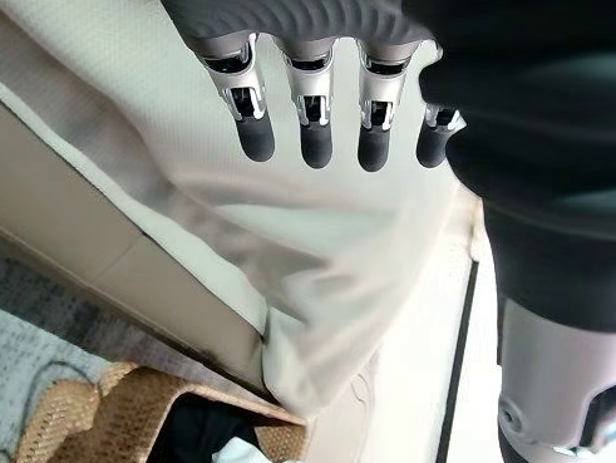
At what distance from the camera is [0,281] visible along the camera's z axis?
0.466m

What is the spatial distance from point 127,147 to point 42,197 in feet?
0.216

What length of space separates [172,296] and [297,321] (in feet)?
0.473

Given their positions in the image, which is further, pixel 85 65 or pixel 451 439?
pixel 451 439

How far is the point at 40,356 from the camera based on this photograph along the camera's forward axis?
48.9cm

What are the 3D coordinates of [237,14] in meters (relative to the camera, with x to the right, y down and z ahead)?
(-0.015, -0.046, 0.087)

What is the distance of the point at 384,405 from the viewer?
1329 millimetres

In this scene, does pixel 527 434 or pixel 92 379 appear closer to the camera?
pixel 527 434

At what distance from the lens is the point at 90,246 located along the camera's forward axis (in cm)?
31.4

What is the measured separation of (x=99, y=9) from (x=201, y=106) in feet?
0.221

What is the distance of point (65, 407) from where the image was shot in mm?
452

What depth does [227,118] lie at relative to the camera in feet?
0.872

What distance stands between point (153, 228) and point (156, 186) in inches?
1.47

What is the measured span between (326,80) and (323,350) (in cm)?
39.7

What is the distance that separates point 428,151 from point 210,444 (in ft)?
1.507

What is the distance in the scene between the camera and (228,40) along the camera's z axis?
102 mm

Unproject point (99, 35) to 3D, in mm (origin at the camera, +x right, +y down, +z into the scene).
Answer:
(-111, -105, 224)

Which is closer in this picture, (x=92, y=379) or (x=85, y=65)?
(x=85, y=65)

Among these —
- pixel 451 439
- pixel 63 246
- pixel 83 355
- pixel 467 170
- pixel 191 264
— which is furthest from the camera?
pixel 451 439

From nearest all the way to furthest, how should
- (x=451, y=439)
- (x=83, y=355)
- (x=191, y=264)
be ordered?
(x=191, y=264) → (x=83, y=355) → (x=451, y=439)

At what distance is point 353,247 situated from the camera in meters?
0.375

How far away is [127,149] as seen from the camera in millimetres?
310

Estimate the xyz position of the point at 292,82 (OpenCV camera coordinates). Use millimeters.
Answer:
(-5, -54, 145)
